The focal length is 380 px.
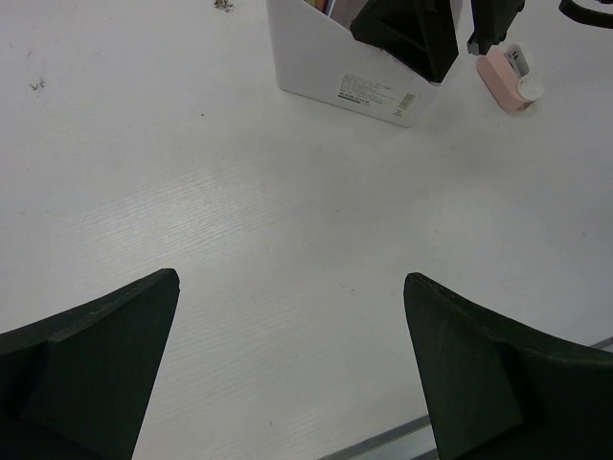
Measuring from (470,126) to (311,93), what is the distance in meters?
0.159

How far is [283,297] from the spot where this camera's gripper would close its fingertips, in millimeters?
185

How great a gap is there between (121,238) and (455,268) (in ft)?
0.996

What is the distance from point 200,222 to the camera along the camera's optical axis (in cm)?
34.0

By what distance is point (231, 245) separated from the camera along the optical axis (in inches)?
13.27

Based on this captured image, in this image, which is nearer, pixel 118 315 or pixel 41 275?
pixel 118 315

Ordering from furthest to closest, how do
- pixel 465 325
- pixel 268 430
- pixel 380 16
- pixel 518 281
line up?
pixel 518 281, pixel 268 430, pixel 380 16, pixel 465 325

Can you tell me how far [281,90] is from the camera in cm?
36.5

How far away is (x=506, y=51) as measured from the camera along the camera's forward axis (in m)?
0.377

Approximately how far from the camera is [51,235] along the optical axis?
0.334m

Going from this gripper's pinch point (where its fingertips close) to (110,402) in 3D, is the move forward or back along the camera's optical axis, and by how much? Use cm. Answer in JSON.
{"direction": "back", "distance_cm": 5.0}

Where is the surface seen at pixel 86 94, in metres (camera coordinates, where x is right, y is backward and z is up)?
(-0.209, -0.359, 0.137)

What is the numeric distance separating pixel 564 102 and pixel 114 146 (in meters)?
0.443

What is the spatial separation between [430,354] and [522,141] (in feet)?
1.071

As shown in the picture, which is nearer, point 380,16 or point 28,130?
point 380,16

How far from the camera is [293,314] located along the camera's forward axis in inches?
12.91

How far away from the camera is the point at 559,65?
1.239 feet

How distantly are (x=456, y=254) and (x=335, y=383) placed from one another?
0.158 metres

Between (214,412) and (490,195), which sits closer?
(214,412)

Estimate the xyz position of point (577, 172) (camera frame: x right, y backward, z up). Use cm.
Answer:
(26.6, -35.8, 6.2)

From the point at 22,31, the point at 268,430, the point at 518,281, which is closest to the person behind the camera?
the point at 268,430

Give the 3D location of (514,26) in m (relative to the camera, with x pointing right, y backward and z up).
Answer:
(0.221, -0.384, 0.217)

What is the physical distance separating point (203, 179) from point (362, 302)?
18.3cm

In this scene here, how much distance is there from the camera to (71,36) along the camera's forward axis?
36.9 cm

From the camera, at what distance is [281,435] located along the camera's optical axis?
0.310m

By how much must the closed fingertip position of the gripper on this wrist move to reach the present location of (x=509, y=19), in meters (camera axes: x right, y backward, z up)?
(0.113, -0.043, 0.129)

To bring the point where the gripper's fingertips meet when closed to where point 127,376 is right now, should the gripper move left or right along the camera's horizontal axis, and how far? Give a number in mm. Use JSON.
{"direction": "left", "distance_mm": 46}
